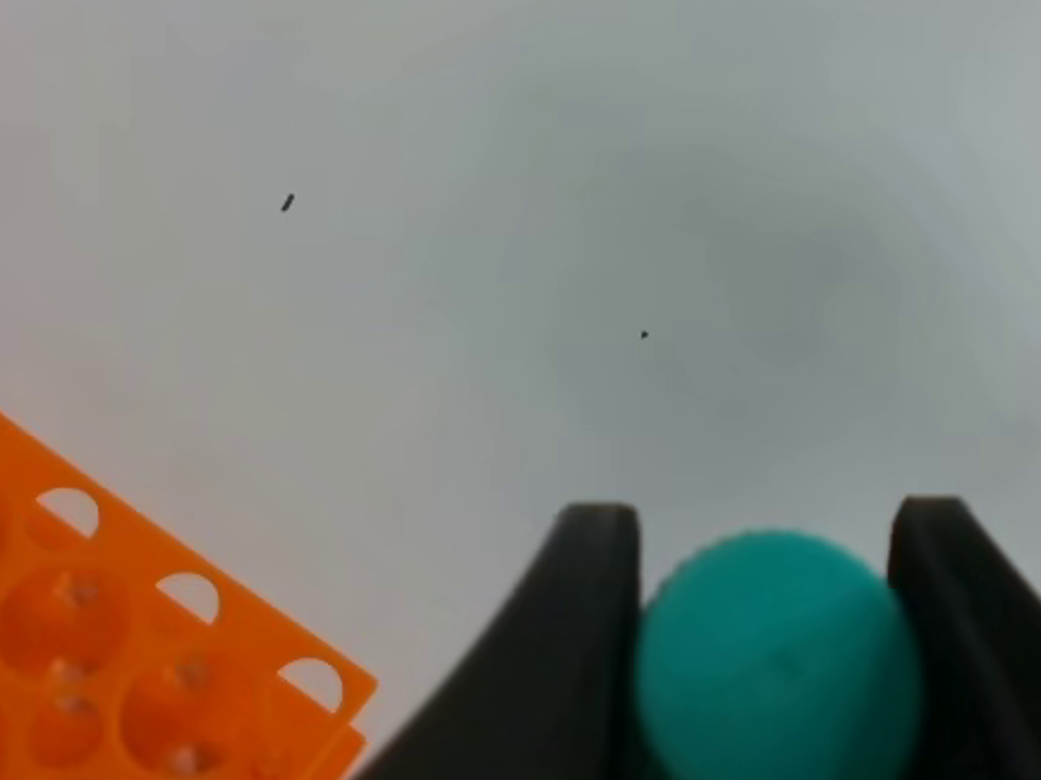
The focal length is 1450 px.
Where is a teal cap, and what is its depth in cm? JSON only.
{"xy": [778, 687], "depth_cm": 9.4}
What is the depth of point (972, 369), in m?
0.447
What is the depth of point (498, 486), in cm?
39.9
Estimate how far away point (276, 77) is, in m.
0.466
